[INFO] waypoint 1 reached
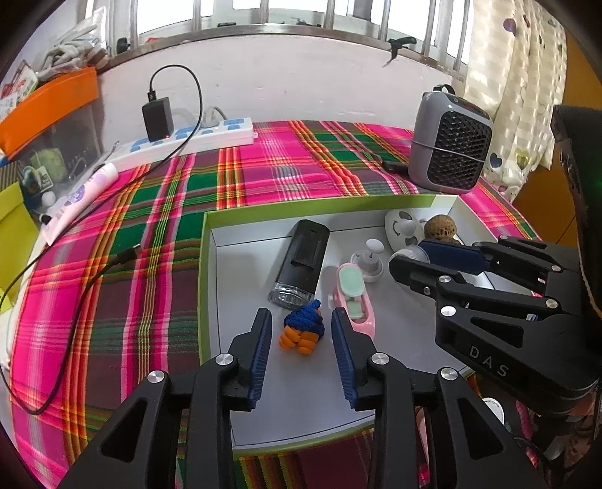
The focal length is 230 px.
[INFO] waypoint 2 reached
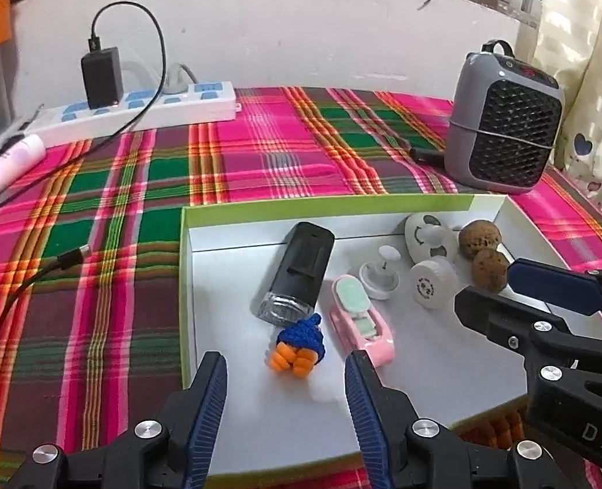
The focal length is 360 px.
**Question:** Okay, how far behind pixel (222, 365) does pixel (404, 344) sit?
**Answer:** 7.0 centimetres

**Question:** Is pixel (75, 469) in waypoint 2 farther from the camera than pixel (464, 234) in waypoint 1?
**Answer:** no

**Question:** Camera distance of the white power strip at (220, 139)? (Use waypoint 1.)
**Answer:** 29.4 centimetres

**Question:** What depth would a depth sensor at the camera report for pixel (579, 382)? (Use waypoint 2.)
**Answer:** 7.0 centimetres

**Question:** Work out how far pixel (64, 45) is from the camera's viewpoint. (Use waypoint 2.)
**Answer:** 38.4 centimetres

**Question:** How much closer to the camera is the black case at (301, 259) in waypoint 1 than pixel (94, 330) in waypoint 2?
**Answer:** 2.6 centimetres

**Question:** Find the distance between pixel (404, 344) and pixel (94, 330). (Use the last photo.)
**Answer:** 17.1 centimetres

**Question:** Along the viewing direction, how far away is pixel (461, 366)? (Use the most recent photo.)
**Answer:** 17.2 centimetres

